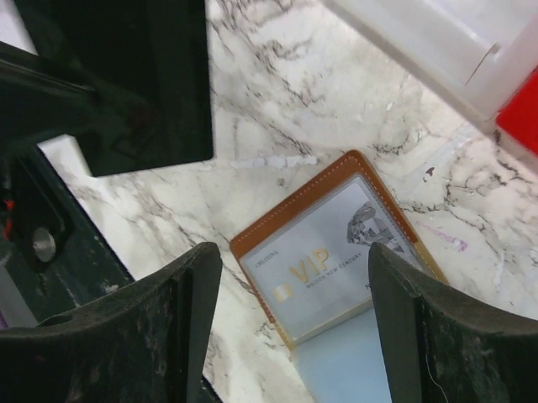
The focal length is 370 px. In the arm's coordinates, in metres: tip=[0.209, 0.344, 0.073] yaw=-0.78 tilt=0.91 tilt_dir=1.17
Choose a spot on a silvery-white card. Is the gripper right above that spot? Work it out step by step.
Silvery-white card: at (307, 264)
Spot straight below the gripper: (338, 233)
Gap right in the image ≈ -0.019 m
Gap up in the image ≈ -0.019 m
Image right, in the arm's axes = (cos(yaw), sin(yaw)) = (cos(-0.78), sin(-0.78)) = (0.711, -0.703)
Image up, in the arm's axes = (-sin(yaw), cos(yaw)) = (0.703, 0.711)
Move = gap right × image right + gap up × image up = -0.019 × (0.711, -0.703) + (-0.019) × (0.703, 0.711) = (-0.027, 0.000) m
Goal = tip + move = (0.209, 0.344) + (-0.027, 0.000) = (0.182, 0.344) m
Length of the move = √((-0.027)² + 0.000²) = 0.027 m
Lined up (within 0.02 m)? 0.027 ≥ 0.02, so no
